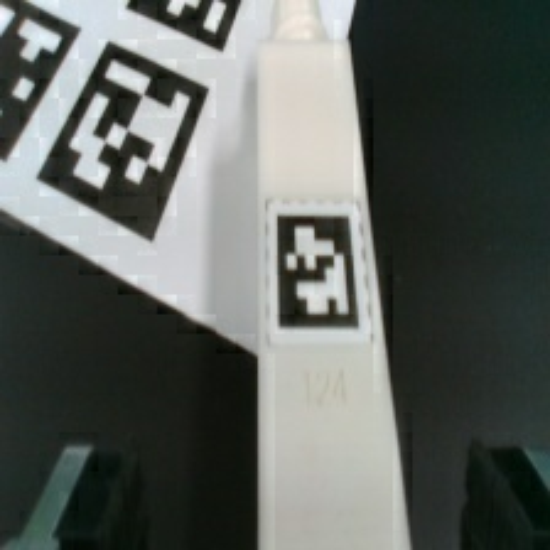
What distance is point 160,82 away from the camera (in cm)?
16.2

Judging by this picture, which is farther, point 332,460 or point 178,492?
point 178,492

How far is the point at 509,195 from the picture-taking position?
15.0cm

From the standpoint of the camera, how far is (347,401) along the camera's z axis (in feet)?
0.288

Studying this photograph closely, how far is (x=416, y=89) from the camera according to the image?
168 millimetres

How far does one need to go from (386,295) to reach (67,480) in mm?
99

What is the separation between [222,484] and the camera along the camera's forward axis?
11.1cm

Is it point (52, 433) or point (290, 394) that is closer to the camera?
point (290, 394)

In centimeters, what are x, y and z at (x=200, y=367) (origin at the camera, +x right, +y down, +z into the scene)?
(-2.5, 1.7, 12.2)

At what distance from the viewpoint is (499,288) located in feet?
0.446

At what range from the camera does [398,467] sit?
0.273ft

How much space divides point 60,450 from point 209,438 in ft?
0.139

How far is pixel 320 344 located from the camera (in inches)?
3.62

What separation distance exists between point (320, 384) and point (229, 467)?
38 millimetres

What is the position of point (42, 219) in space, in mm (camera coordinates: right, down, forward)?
(-83, -10, 137)

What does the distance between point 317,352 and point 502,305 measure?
0.262ft

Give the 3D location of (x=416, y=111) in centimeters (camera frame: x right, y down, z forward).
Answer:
(5.8, -3.8, 16.3)

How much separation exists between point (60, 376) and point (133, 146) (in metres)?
0.056

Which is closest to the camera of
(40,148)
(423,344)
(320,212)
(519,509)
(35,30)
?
(519,509)

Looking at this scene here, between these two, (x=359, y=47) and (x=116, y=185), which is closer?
(x=116, y=185)

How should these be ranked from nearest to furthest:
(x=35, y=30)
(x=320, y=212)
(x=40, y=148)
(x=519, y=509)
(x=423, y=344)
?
(x=519, y=509), (x=320, y=212), (x=423, y=344), (x=40, y=148), (x=35, y=30)

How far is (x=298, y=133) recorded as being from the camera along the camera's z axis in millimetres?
114

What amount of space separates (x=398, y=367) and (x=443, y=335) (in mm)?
17
